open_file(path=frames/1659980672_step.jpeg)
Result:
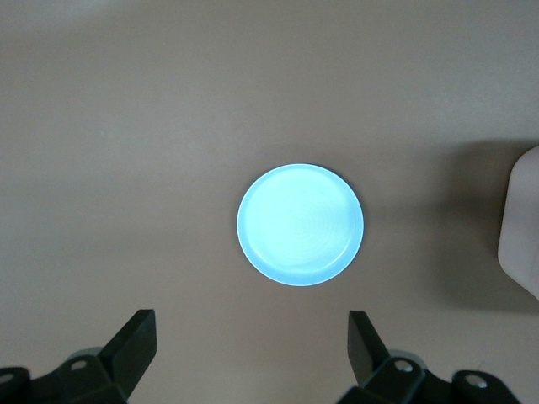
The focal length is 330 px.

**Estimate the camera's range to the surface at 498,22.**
0.421 metres

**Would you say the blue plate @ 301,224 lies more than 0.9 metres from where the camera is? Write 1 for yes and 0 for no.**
0

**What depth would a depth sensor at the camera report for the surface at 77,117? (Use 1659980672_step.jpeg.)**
0.499 metres

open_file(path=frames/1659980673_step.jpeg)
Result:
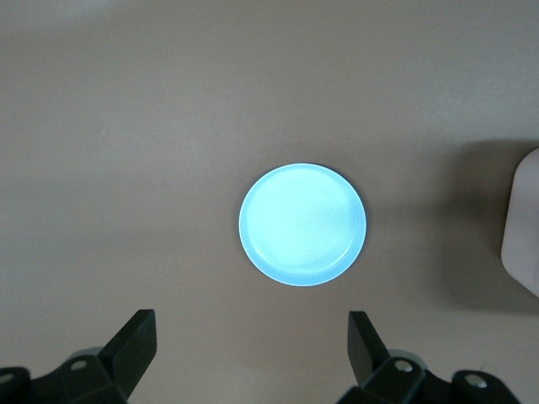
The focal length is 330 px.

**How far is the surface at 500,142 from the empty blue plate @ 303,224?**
0.295 metres

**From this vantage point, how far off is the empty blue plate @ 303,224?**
0.490 metres

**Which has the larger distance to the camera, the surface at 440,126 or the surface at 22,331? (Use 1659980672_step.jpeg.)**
the surface at 22,331

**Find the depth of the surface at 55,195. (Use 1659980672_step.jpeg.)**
0.529 metres

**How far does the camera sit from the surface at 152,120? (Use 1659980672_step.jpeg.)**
0.489 metres

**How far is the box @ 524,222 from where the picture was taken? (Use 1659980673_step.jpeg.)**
0.407 metres

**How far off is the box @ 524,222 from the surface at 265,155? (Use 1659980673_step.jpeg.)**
0.348 metres

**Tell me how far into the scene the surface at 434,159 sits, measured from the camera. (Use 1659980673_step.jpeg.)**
0.459 metres

